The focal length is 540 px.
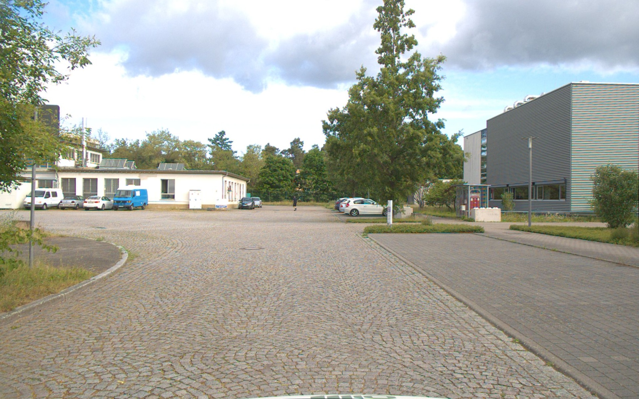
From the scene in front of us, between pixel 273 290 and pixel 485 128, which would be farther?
pixel 485 128

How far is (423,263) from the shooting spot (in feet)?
41.4

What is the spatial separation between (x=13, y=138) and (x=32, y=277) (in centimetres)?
307

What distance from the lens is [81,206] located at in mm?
55876

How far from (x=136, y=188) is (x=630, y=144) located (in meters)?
45.3

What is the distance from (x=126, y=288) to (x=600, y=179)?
21.8 meters

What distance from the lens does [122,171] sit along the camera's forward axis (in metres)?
60.7

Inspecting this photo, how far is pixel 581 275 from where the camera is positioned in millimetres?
10269

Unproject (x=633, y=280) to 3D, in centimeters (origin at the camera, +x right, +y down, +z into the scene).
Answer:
(548, 142, 953)

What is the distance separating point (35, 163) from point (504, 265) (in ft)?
31.4

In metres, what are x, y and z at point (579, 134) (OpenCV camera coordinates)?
(16.78, -3.86, 35.41)

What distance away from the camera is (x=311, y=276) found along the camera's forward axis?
10546 millimetres

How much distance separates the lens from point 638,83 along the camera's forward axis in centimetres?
3548

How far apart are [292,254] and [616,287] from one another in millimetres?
8195

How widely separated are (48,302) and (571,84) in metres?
35.4

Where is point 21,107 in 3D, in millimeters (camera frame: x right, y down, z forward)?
(-3769, -1055, 6681)

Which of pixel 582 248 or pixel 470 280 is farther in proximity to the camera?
pixel 582 248

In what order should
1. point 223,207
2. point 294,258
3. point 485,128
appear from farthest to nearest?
1. point 223,207
2. point 485,128
3. point 294,258

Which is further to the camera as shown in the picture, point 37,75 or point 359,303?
point 359,303

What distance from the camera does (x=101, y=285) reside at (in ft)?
31.2

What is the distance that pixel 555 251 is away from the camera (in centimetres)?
1473

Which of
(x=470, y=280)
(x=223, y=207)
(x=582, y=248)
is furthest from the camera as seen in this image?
(x=223, y=207)

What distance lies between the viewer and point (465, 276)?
34.1 feet
